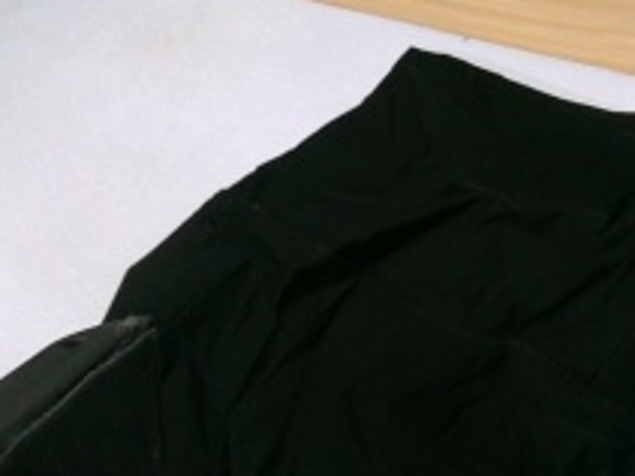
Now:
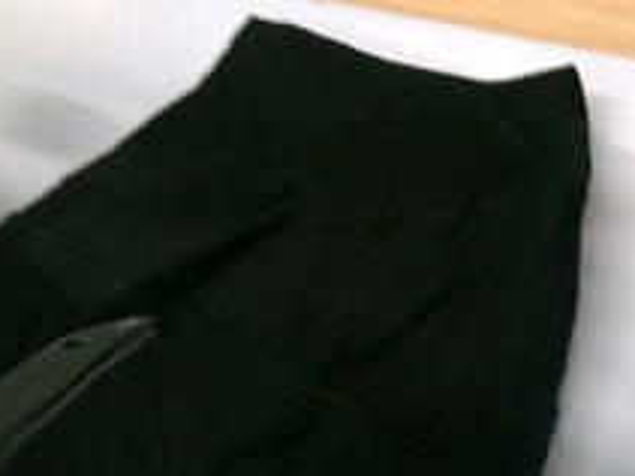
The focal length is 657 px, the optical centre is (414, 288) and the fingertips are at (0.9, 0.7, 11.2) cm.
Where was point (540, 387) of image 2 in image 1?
out of view
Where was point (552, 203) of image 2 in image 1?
out of view
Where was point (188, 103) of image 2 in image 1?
[359, 114]
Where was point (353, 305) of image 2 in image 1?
[521, 279]
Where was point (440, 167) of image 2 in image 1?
[591, 176]
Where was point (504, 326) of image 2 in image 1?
out of view
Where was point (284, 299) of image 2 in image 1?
[459, 272]
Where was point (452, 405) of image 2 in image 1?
[612, 357]
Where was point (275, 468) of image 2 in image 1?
[458, 399]
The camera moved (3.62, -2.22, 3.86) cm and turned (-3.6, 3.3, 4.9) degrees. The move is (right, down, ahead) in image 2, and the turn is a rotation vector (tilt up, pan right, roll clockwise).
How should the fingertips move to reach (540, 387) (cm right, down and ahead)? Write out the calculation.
In image 1: out of view, so can't triangulate
Estimated depth ≈ 15.0 cm
Right of the camera = (x - centre x) * depth / focal length = (540 - 414) * 15.0 / 657 = 2.9 cm
Down from the camera = (y - centre y) * depth / focal length = (387 - 288) * 15.0 / 657 = 2.3 cm
From the fingertips = (right, down, depth) - fingertips = (2.9, 2.3, 15.0) - (0.9, 0.7, 11.2) = (2.0, 1.6, 3.8) cm
Would the fingertips close on that exact spot? no
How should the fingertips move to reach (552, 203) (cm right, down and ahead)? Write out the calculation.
In image 1: out of view, so can't triangulate
Estimated depth ≈ 16.2 cm
Right of the camera = (x - centre x) * depth / focal length = (552 - 414) * 16.2 / 657 = 3.4 cm
Down from the camera = (y - centre y) * depth / focal length = (203 - 288) * 16.2 / 657 = -2.1 cm
From the fingertips = (right, down, depth) - fingertips = (3.4, -2.1, 16.2) - (0.9, 0.7, 11.2) = (2.5, -2.8, 5.0) cm
Would the fingertips close on that exact spot? no
